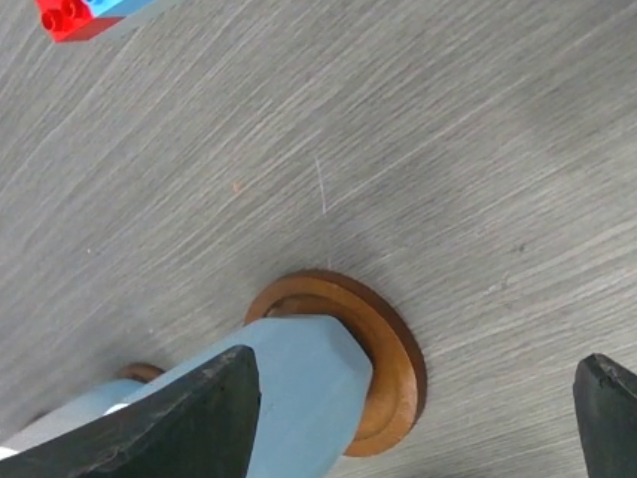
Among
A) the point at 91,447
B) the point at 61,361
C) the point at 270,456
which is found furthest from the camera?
the point at 61,361

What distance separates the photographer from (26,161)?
0.44 m

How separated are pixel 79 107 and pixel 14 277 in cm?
16.5

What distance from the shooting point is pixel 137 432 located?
9.7cm

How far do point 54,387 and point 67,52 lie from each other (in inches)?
10.42

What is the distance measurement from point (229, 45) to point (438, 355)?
180 mm

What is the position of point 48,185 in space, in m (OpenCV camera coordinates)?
(-0.166, -0.032, 0.440)

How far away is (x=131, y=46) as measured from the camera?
36.0 centimetres

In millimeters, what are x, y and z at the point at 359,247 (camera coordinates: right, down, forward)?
(21, 5, 320)

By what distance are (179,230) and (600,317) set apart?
0.784ft

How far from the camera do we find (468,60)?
260 mm

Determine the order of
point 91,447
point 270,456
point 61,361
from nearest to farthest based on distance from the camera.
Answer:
point 91,447
point 270,456
point 61,361

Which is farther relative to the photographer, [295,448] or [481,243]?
[481,243]

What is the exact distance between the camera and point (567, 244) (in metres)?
0.26

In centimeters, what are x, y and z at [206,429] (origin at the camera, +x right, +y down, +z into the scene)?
(-1.9, 3.4, 11.7)

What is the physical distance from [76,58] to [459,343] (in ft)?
0.85

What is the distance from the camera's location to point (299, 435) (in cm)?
26.4

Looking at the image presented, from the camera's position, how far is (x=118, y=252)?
425mm

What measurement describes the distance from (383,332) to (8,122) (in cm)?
27.8

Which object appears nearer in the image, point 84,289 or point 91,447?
point 91,447

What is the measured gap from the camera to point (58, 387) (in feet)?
1.71

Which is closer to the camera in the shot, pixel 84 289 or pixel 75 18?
pixel 75 18

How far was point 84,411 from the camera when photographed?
1.336 ft
